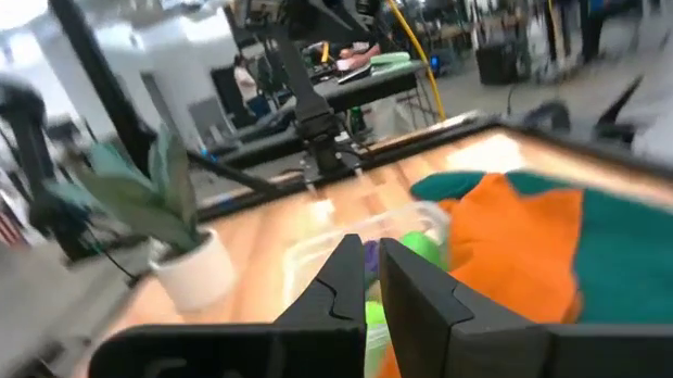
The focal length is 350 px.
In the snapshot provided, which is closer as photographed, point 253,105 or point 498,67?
point 253,105

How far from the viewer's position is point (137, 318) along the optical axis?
49.0 centimetres

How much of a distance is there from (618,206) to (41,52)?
5.179 metres

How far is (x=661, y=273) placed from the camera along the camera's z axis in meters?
0.288

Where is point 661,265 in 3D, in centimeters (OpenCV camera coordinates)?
(27.1, 6.4, 29.4)

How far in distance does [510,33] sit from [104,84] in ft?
16.792

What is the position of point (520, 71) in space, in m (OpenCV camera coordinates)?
(2.445, -1.564, 4.700)

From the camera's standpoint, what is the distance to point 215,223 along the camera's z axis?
0.763 metres

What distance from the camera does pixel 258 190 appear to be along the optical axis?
0.765 meters

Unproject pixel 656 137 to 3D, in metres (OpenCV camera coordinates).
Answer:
(2.166, -0.349, 2.401)

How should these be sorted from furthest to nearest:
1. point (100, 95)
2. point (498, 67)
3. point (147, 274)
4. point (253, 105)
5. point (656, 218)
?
1. point (498, 67)
2. point (253, 105)
3. point (100, 95)
4. point (147, 274)
5. point (656, 218)

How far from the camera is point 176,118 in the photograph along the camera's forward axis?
4.608 m

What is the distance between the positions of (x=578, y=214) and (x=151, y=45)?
5027mm

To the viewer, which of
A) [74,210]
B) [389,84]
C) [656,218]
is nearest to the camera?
[656,218]

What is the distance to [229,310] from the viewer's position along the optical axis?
0.438 metres

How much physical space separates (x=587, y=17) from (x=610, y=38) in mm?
498

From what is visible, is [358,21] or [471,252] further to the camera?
[358,21]

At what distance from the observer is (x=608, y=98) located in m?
3.309

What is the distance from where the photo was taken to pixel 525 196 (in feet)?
1.452

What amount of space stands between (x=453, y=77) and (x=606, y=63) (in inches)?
72.92

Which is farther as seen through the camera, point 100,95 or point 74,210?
point 74,210

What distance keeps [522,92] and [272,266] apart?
4775 millimetres

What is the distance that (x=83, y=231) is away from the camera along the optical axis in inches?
29.53
